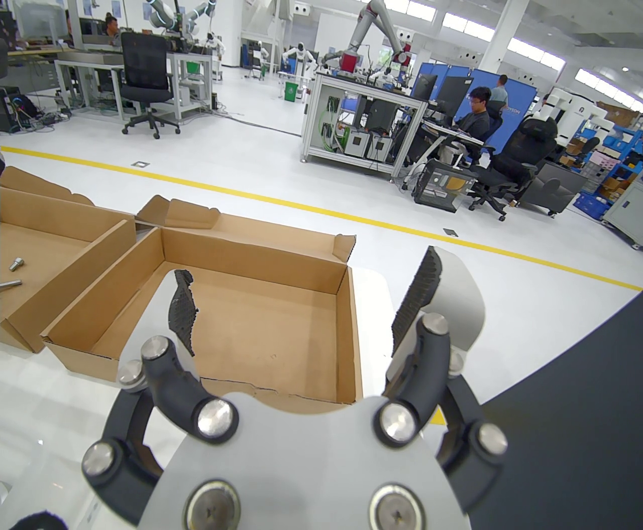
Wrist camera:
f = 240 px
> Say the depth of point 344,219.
It's about 1.98 metres away.
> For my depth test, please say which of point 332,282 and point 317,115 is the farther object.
Probably point 317,115.
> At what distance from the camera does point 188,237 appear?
It's 0.39 metres away.
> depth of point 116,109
It's about 3.04 metres away.
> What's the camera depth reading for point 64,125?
That's 2.51 metres.
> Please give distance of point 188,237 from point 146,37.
It's about 3.24 metres.
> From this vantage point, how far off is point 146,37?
I'd estimate 2.28 metres.
